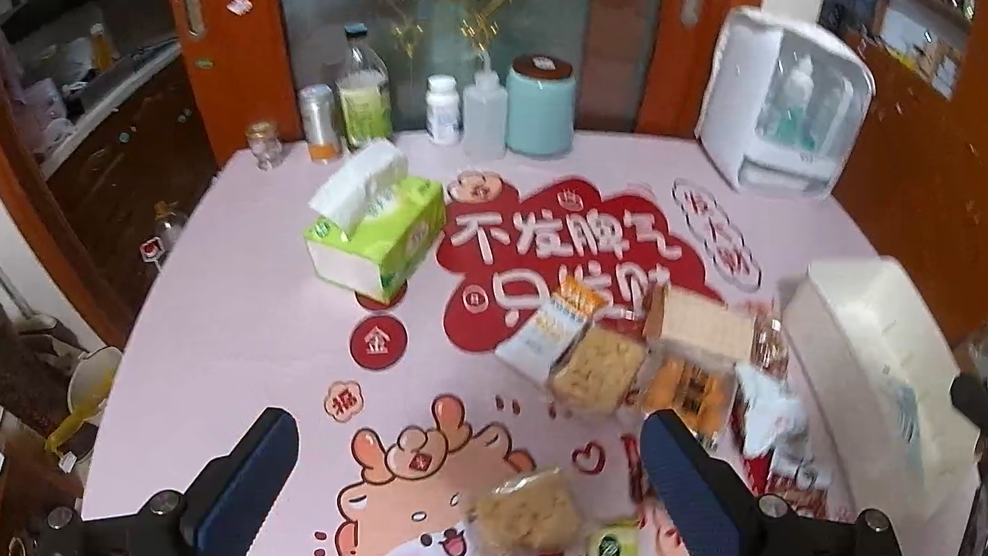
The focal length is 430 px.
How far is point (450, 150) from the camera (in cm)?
62.9
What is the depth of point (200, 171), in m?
1.530
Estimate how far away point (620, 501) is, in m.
0.299
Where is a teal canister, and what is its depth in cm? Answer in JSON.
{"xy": [538, 83], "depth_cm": 53.2}
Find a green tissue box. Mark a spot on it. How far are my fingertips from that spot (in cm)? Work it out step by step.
Where the fingertips would meet: pixel (463, 405), depth: about 13.1 cm
Green tissue box: pixel (403, 222), depth: about 41.3 cm
Forward = object depth - fingertip depth = 41.3 - 13.1 = 28.2 cm
Right of the fingertips: about -5.9 cm
Down from the fingertips: about -10.4 cm
Distance = sqrt(forward^2 + right^2 + down^2) = sqrt(28.2^2 + (-5.9)^2 + (-10.4)^2) = 30.6 cm
